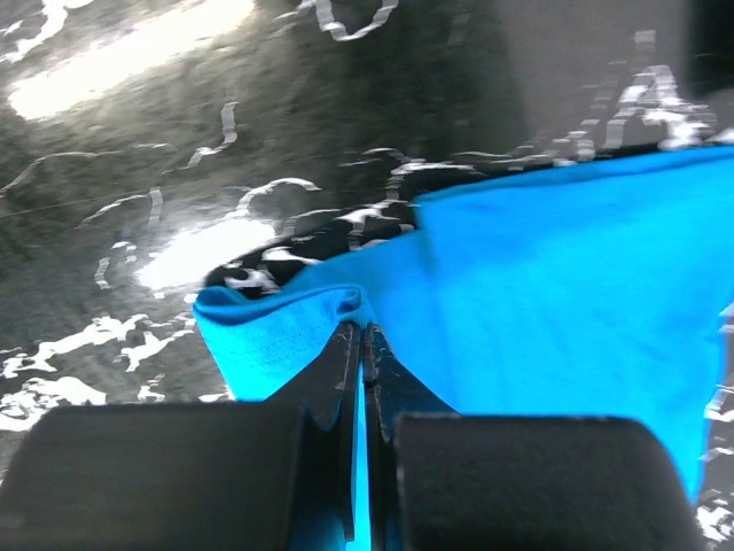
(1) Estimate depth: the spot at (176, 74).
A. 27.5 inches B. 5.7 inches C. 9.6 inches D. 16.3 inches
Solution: B
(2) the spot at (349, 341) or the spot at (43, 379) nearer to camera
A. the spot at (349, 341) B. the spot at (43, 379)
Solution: A
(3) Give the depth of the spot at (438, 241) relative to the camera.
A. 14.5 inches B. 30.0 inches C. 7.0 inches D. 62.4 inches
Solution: C
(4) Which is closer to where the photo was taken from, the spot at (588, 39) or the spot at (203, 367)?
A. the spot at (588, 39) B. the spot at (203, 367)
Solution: A
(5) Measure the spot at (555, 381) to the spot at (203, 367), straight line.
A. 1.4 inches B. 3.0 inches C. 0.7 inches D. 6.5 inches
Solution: D
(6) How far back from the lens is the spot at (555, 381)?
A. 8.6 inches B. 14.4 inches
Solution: A
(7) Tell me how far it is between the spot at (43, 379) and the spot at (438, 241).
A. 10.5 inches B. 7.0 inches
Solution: B
